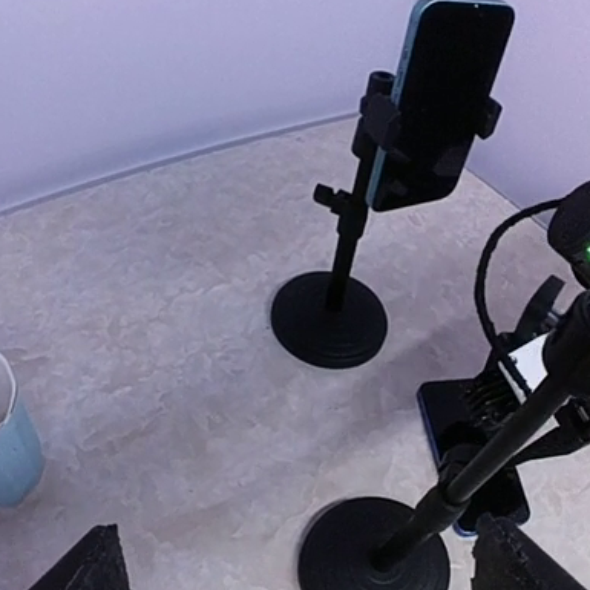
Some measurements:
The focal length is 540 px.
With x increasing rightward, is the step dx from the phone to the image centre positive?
No.
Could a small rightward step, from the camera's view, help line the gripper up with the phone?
Yes.
